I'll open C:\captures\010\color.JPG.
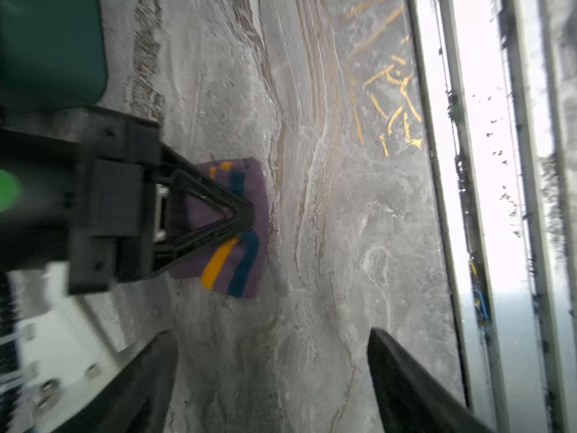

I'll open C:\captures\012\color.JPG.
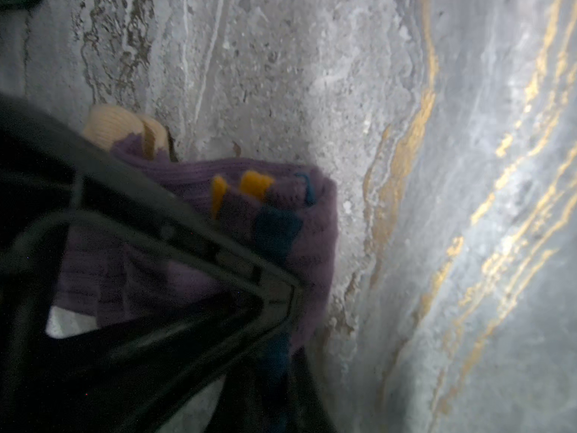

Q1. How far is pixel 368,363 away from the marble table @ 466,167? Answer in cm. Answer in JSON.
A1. {"answer_cm": 7.1}

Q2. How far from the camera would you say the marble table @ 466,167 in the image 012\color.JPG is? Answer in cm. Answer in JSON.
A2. {"answer_cm": 7.3}

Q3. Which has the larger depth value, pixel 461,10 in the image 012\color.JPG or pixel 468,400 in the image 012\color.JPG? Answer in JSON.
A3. {"answer": "pixel 468,400 in the image 012\\color.JPG"}

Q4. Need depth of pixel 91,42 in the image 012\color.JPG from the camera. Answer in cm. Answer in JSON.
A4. {"answer_cm": 10.6}

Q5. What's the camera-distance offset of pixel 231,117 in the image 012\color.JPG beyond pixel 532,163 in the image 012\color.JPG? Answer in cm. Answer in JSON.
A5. {"answer_cm": 2.4}

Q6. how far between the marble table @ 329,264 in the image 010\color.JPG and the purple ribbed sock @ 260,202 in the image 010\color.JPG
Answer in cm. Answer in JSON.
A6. {"answer_cm": 6.8}

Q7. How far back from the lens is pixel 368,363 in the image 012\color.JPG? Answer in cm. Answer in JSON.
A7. {"answer_cm": 9.7}

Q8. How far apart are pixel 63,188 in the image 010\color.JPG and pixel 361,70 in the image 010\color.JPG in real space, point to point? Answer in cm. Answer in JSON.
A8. {"answer_cm": 17.2}

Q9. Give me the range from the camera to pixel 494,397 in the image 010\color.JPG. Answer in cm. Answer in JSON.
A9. {"answer_cm": 18.1}

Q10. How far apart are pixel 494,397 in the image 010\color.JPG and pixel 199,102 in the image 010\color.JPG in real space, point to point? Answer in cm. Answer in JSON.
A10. {"answer_cm": 28.5}

